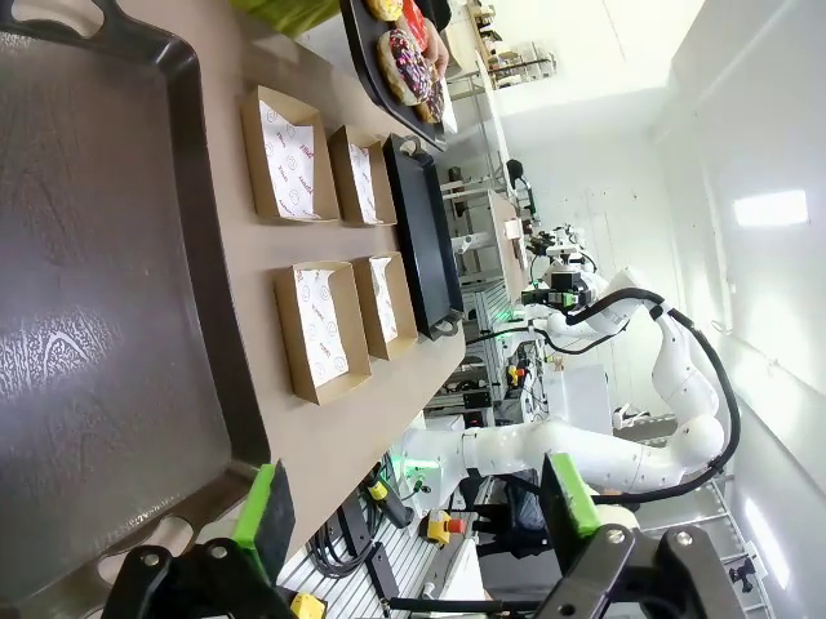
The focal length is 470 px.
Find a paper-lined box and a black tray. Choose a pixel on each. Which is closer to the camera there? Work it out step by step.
Paper-lined box: pixel (323, 325), depth ≈ 53.6 cm
Black tray: pixel (414, 181), depth ≈ 94.3 cm
Compare the depths: 53.6 < 94.3
Closer: paper-lined box
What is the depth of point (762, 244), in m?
2.671
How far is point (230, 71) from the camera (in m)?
0.420
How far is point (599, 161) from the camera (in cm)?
406.8
